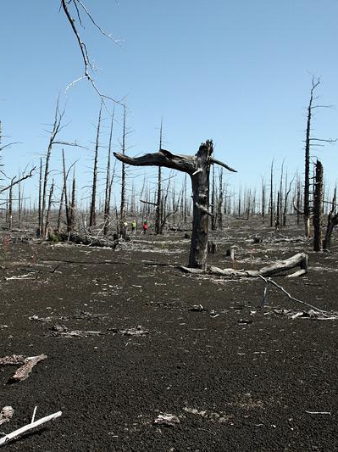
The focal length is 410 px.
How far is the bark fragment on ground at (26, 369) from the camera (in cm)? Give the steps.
Edge pixels: (41, 354), (14, 382)
Physical span ≈ 32.1 cm
Span in the image = √((41 - 14)² + (382 - 354)²) = 39 px
Distance from the camera = focal length × physical span / span in the image = 410 × 32.1 / 39 = 337.5 cm
